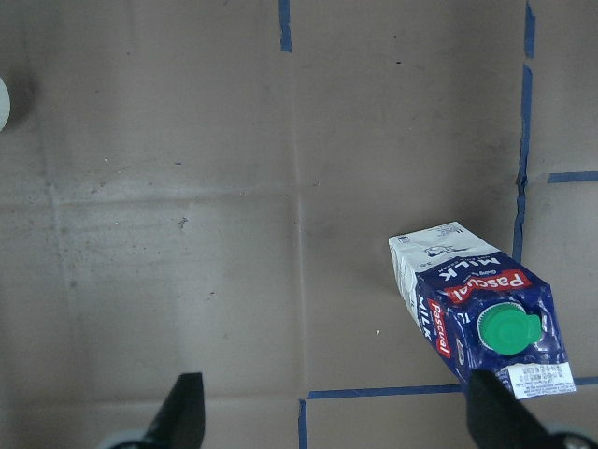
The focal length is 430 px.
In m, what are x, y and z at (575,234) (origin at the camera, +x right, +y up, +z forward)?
(0.294, -0.011, 0.465)

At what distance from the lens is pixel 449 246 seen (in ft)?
1.312

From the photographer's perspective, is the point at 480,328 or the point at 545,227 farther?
the point at 545,227

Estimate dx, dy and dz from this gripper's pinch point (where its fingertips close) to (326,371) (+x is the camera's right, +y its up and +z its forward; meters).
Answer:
(0.017, -0.110, 0.334)

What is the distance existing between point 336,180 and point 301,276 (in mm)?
110

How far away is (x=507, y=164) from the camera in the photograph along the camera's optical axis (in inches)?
17.65

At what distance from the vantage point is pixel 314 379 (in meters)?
0.495

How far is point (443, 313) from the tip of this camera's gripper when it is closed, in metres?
0.171

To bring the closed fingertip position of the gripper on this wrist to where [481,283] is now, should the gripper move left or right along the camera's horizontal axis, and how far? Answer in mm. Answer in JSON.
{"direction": "right", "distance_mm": 114}

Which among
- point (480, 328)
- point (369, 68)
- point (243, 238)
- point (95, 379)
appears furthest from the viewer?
point (95, 379)

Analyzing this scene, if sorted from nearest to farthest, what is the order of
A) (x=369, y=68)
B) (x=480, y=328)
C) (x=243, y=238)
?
(x=480, y=328) < (x=369, y=68) < (x=243, y=238)

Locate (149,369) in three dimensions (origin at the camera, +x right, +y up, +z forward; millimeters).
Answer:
(-170, -164, 490)

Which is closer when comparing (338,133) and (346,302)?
(338,133)

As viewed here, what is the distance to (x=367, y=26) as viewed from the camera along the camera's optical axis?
16.51 inches

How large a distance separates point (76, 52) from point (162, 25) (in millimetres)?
89

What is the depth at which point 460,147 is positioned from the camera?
1.457ft

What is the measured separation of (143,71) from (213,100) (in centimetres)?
7.3

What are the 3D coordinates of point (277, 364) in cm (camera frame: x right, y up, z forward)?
(-2.7, -15.8, 49.1)

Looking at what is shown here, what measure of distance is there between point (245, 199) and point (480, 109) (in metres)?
0.255

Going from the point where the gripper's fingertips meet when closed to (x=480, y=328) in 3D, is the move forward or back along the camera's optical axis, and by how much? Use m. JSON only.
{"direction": "forward", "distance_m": 0.123}

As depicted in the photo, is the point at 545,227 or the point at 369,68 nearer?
the point at 369,68

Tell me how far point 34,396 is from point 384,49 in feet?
1.769

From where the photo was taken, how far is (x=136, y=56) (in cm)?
42.2

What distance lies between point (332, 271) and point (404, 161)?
0.138 meters

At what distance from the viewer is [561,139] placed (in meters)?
0.444

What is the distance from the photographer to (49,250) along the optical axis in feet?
1.510

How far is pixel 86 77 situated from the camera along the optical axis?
0.425 m
